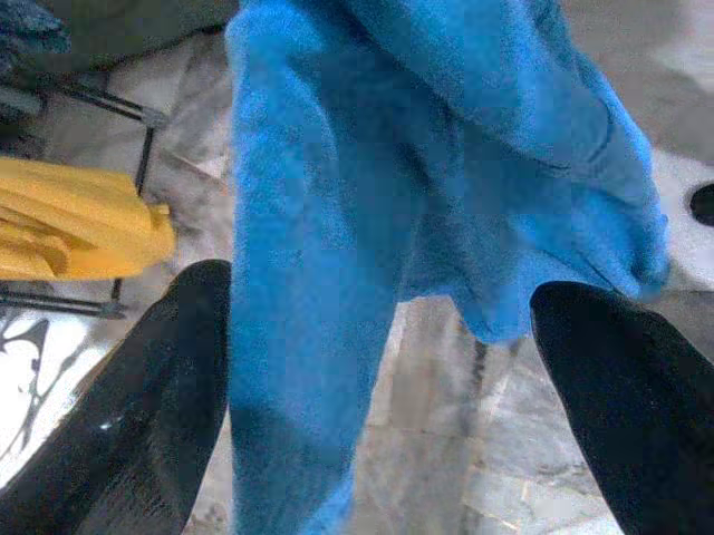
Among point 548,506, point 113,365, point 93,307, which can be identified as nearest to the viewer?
point 113,365

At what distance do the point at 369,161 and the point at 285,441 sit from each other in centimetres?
5.5

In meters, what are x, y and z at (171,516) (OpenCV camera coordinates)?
(-0.028, 0.037, 0.067)

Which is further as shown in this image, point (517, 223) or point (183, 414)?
point (517, 223)

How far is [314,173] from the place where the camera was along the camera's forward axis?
7.6 centimetres

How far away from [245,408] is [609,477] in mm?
61

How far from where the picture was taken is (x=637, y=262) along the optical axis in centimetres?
16.6

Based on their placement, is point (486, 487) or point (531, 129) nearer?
point (531, 129)

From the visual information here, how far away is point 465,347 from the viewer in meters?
0.753

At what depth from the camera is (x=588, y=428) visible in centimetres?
8.0

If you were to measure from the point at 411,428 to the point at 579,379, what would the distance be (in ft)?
2.419

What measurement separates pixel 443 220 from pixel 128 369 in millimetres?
84

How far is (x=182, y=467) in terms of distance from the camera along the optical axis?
6.8cm

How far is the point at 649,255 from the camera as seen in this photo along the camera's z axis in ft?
0.539

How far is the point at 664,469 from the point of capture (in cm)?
6.2

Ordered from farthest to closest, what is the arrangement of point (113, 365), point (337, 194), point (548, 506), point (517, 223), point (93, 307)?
point (93, 307)
point (548, 506)
point (517, 223)
point (337, 194)
point (113, 365)

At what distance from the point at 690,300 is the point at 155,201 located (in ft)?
3.950

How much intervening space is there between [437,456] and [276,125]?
759 mm

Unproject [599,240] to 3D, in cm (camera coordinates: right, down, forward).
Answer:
(8.3, -0.9, 15.6)

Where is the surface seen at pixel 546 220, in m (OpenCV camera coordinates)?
(0.059, -0.015, 0.144)

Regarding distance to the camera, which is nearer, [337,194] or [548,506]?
[337,194]

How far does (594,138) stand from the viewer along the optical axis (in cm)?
10.7

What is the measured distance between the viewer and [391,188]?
99 millimetres
